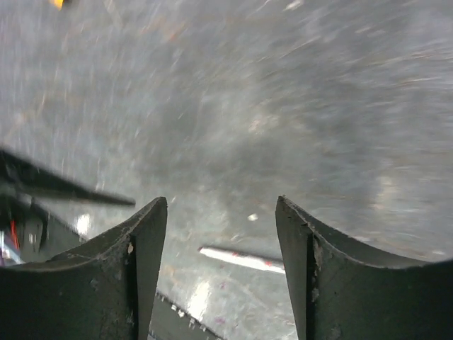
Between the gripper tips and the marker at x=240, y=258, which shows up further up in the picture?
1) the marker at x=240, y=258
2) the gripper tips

2

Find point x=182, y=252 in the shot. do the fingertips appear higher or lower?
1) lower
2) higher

2

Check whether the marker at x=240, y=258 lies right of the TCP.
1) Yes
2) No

1

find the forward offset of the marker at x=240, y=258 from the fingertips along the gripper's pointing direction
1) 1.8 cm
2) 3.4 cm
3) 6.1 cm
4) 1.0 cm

2

